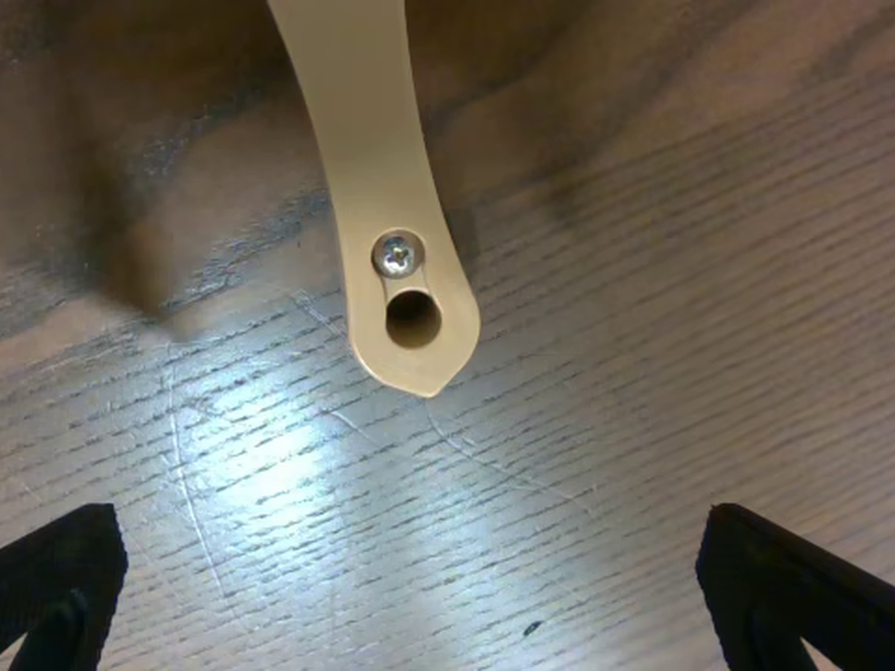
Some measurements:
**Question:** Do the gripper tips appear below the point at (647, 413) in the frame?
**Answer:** yes

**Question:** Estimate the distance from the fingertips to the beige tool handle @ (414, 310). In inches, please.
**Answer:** about 1.8 in

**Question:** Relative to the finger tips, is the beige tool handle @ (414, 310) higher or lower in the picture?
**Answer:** higher

